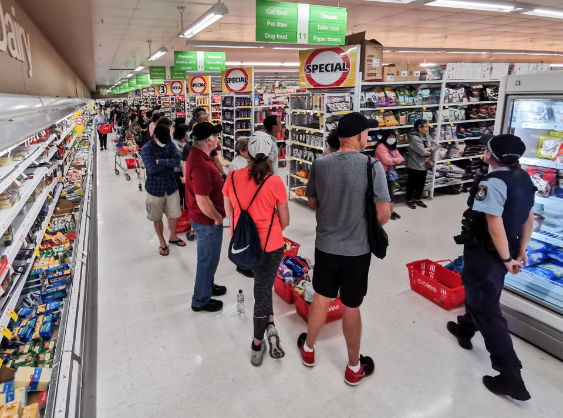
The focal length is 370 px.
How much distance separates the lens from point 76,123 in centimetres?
782

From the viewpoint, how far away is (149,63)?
17.7 m

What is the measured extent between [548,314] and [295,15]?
567cm

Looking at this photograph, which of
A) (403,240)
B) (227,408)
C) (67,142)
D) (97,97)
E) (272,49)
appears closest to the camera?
(227,408)

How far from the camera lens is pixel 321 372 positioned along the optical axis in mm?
2881

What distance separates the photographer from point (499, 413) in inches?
98.8

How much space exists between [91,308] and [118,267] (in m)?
1.01

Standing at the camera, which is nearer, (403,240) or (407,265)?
(407,265)

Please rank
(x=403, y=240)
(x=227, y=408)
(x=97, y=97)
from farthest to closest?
(x=97, y=97)
(x=403, y=240)
(x=227, y=408)

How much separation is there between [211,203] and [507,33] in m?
13.8

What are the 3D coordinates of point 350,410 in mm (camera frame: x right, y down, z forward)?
(471, 1380, 2529)

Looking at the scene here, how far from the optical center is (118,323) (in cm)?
354

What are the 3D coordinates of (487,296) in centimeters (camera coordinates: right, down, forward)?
(149, 63, 267)

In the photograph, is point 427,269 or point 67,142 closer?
point 427,269

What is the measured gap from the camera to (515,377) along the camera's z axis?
2.59 metres

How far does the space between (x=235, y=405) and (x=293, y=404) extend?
16.0 inches

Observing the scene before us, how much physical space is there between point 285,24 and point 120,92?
4415cm

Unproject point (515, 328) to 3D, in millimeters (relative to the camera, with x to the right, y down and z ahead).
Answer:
(2088, 1062, 3289)

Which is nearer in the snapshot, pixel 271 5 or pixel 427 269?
pixel 427 269

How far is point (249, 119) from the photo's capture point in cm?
960

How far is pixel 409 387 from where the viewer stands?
272 centimetres

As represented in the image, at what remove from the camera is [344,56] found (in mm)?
6117

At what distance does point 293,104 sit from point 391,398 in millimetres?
5955
